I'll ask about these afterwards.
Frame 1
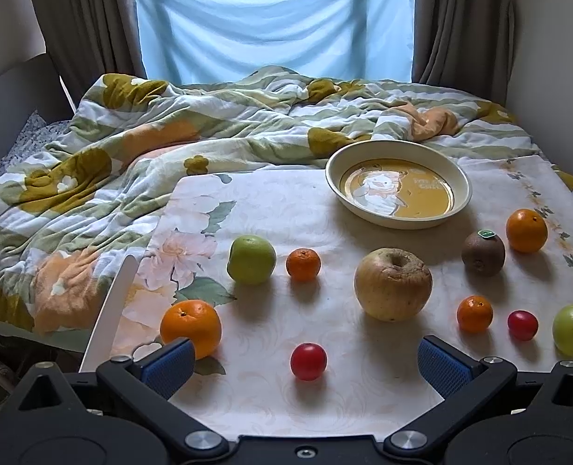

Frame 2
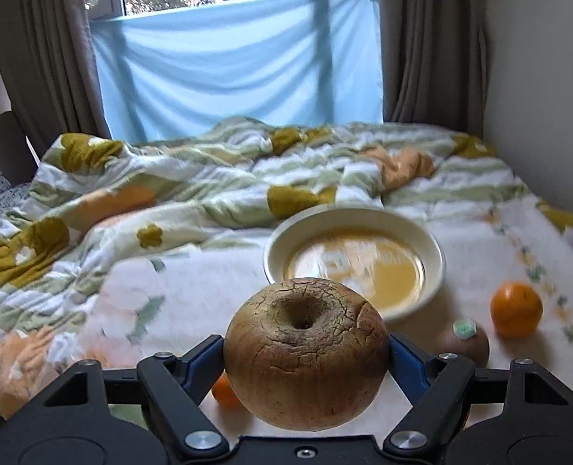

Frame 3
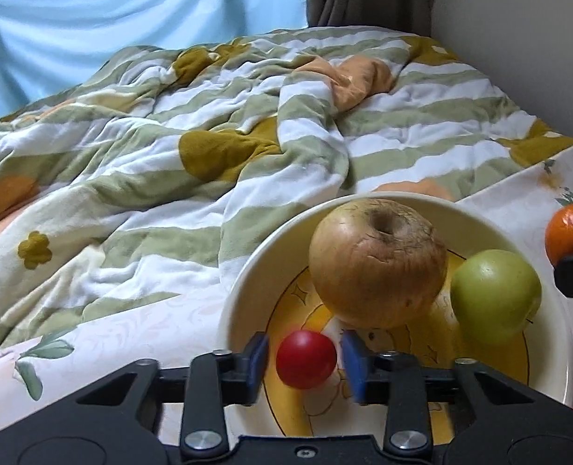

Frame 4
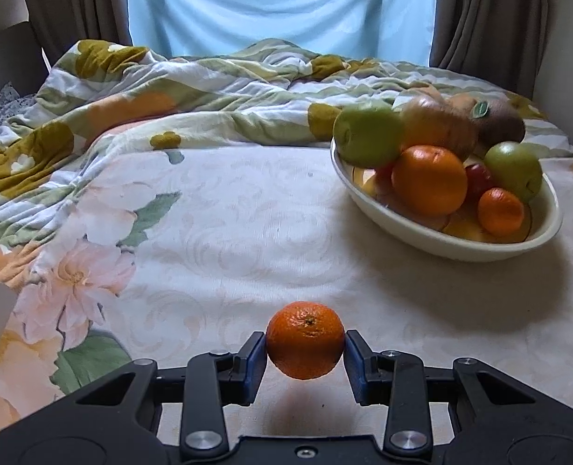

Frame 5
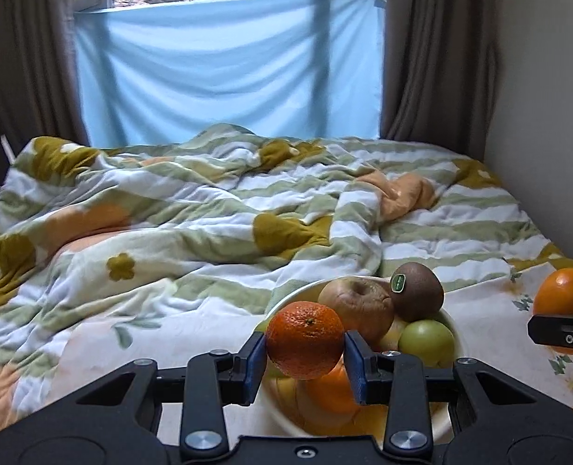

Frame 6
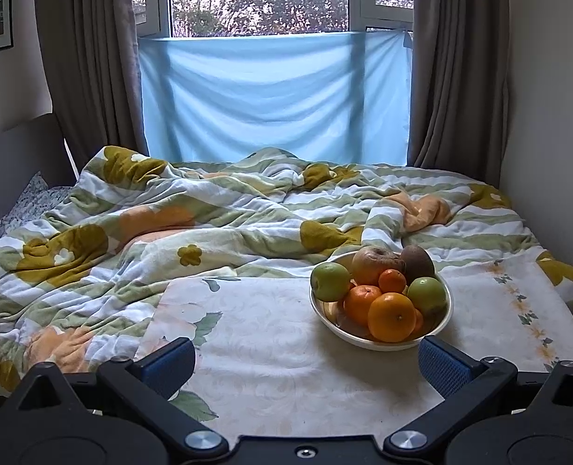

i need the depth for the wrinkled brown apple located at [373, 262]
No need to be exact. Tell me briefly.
450 millimeters, roughly.
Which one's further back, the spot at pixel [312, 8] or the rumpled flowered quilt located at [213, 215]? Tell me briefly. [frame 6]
The spot at pixel [312, 8] lies farther out.
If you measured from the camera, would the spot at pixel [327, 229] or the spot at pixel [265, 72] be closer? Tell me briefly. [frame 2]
Pretty sure it's the spot at pixel [327, 229].
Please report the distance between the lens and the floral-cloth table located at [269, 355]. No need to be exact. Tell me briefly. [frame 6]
Maybe 403 millimeters.
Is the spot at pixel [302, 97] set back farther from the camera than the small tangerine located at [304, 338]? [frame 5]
Yes
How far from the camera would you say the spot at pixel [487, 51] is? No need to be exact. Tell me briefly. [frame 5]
Roughly 1021 millimeters.
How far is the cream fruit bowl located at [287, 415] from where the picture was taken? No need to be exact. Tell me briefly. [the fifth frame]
244 millimeters, roughly.
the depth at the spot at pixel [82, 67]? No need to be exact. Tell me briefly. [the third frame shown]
About 1014 millimeters.
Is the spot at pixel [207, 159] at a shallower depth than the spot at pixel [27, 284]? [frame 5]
No
